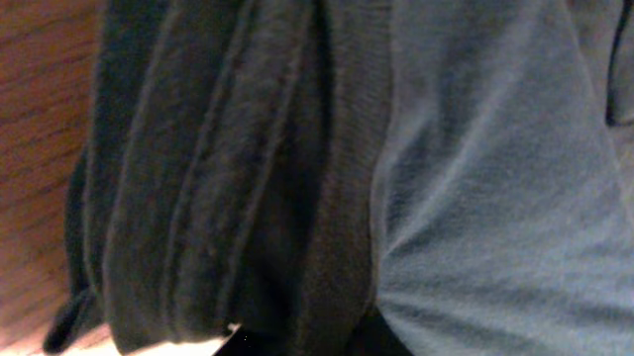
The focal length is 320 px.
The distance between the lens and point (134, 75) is 68 millimetres.
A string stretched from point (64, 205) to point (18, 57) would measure 31 millimetres.
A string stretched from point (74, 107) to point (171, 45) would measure 24 millimetres.
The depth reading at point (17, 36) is 61 millimetres.
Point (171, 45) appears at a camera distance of 67 millimetres.
